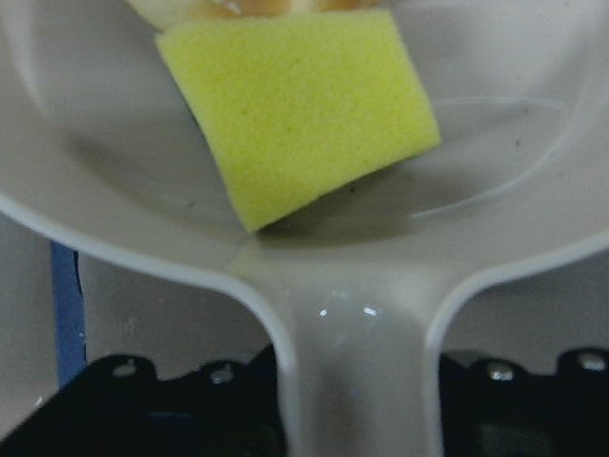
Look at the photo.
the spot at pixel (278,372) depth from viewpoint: 4.5 in.
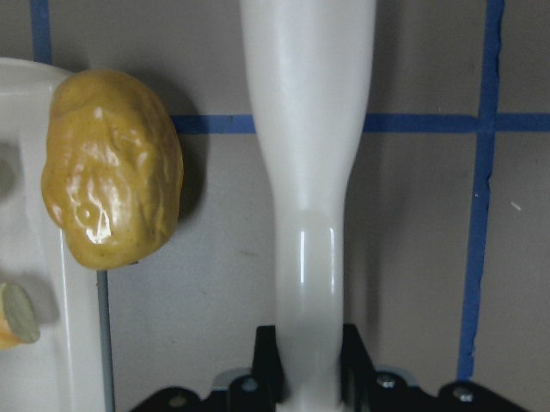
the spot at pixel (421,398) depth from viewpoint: 4.3 in.
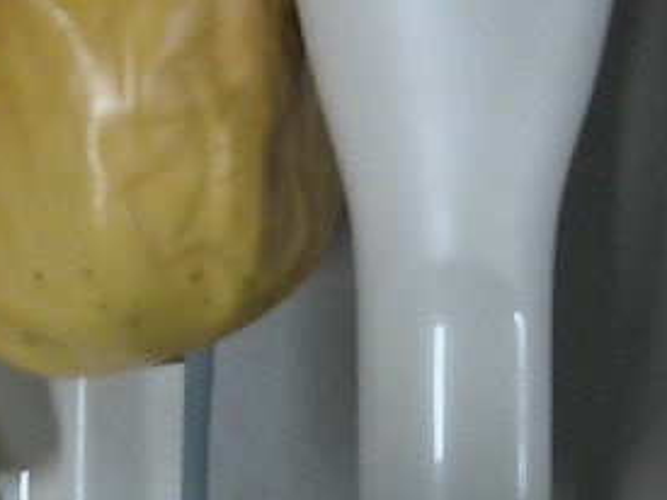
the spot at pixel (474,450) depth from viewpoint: 4.8 in.
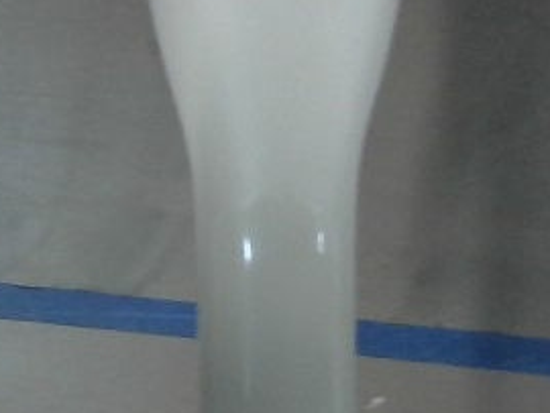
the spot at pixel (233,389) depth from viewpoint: 5.1 in.
